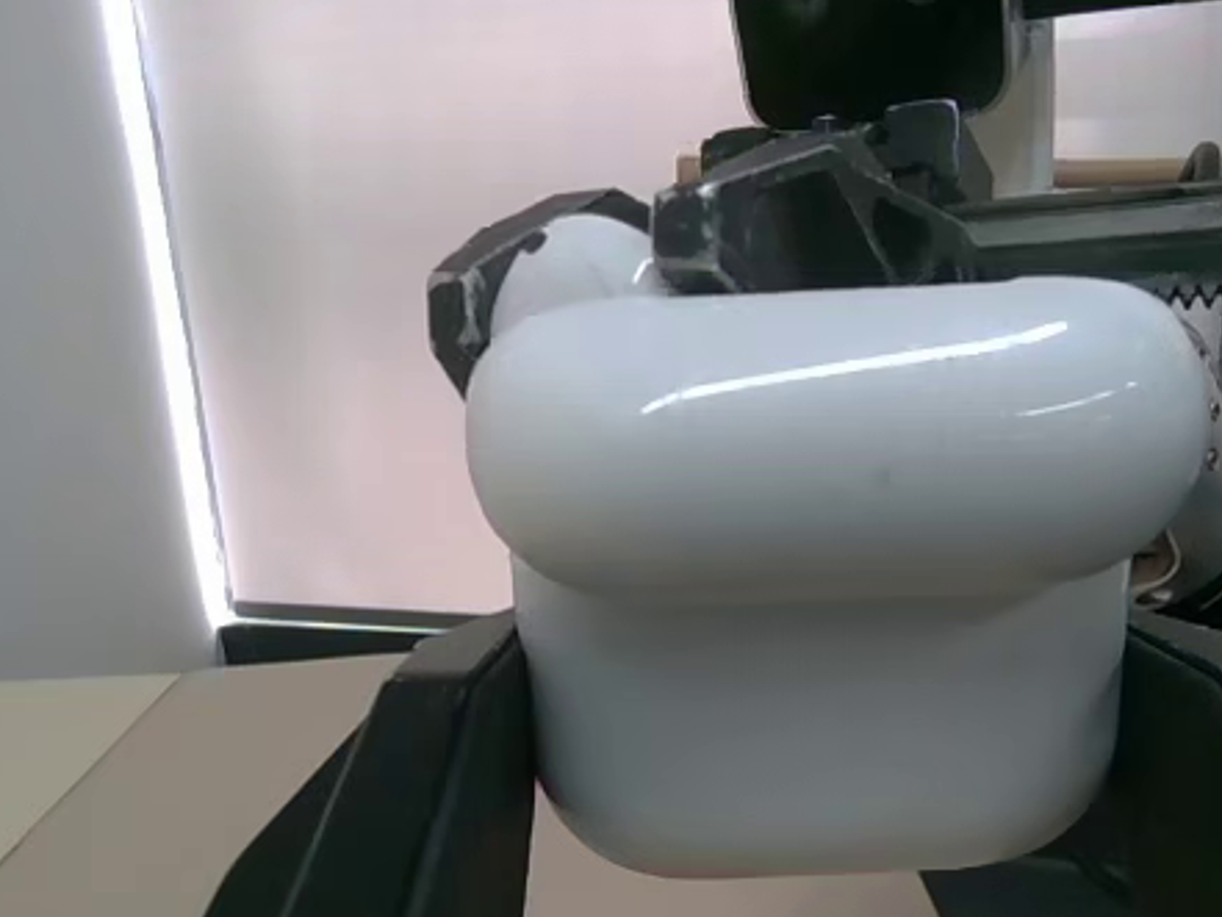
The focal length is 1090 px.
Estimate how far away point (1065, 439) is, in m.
0.069
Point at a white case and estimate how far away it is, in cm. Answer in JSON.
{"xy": [838, 566], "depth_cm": 7.4}
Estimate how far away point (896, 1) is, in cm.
15.3
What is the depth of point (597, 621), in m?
0.084
